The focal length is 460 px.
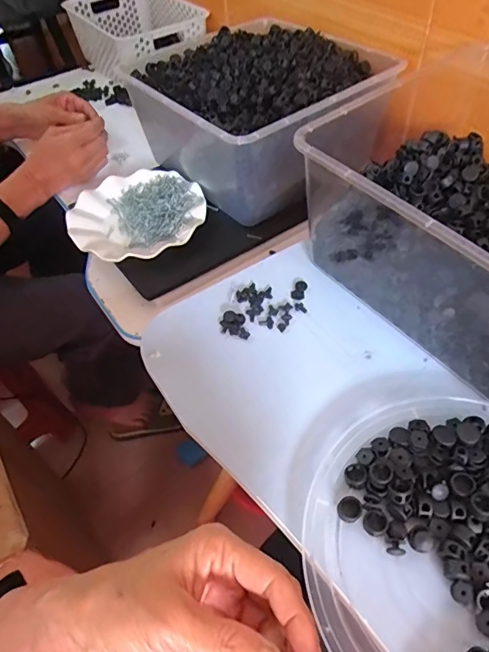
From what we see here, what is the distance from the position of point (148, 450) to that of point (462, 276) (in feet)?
2.92

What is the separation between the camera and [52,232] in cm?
109.8

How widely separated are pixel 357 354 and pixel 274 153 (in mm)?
270

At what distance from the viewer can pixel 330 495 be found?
13.72 inches

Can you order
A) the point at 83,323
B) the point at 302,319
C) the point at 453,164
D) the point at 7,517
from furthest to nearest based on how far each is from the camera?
the point at 83,323
the point at 7,517
the point at 453,164
the point at 302,319

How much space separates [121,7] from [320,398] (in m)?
1.08

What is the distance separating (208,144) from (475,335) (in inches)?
16.73

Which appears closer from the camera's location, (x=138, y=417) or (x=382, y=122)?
(x=382, y=122)

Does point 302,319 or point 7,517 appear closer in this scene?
point 302,319

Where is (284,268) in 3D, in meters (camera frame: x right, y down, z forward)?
(0.043, -0.061, 0.495)

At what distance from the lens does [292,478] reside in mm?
368

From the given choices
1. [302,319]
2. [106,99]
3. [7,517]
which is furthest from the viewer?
[106,99]

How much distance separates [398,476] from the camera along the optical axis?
1.129 feet

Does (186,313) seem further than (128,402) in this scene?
No

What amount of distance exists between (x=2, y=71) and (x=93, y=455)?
1.08 m

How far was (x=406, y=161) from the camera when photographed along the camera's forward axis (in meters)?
0.50

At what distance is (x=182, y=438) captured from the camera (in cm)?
113.4

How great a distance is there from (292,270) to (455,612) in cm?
32.2

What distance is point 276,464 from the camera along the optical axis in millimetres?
379

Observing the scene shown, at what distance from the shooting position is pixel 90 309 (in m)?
0.79

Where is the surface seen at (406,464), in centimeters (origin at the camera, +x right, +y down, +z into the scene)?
(12.4, 10.6, 35.5)

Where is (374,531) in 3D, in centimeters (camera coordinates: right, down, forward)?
(9.3, 14.7, 33.2)

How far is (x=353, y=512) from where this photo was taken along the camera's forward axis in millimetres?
340
